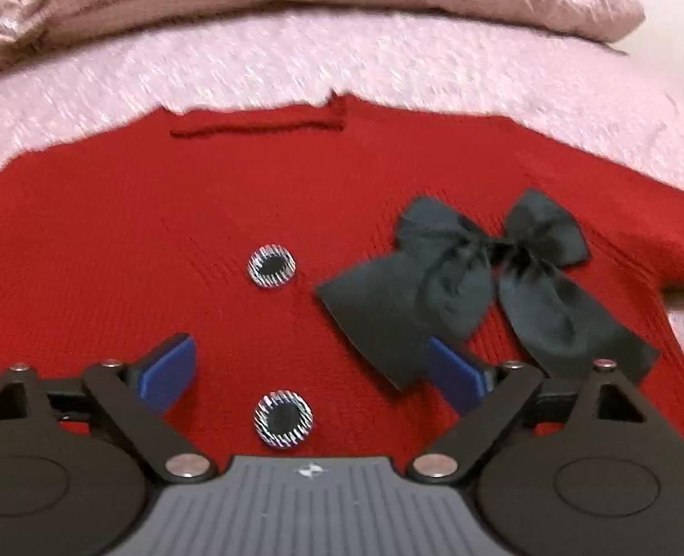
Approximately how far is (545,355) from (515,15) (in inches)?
23.69

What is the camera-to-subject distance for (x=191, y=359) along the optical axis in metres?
0.134

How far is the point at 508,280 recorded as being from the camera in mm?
200

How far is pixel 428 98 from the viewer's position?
349 millimetres

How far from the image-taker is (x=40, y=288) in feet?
0.562

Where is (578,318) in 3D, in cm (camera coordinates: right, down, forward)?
(11.8, 2.2, 18.6)

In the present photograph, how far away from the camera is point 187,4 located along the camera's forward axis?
40.9cm

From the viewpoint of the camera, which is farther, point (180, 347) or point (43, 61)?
point (43, 61)

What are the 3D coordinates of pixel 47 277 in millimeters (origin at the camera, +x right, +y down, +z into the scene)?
(-149, 3, 177)

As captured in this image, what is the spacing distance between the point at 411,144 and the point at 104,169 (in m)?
0.209

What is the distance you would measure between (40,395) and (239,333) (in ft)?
0.338

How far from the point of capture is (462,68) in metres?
0.399

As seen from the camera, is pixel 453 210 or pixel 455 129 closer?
pixel 453 210

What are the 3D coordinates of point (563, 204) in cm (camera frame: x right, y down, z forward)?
(14.3, -4.4, 24.0)

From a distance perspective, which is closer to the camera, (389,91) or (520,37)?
(389,91)

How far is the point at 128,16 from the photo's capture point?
388 millimetres

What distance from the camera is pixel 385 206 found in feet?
0.772

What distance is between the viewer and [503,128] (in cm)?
29.6

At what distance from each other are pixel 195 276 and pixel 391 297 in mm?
92

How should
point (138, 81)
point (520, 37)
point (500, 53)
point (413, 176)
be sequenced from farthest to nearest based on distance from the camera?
point (520, 37) → point (500, 53) → point (138, 81) → point (413, 176)

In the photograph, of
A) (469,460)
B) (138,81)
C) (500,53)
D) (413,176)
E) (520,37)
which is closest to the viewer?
(469,460)

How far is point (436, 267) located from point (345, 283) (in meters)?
0.046

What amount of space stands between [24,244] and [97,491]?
20.4 cm
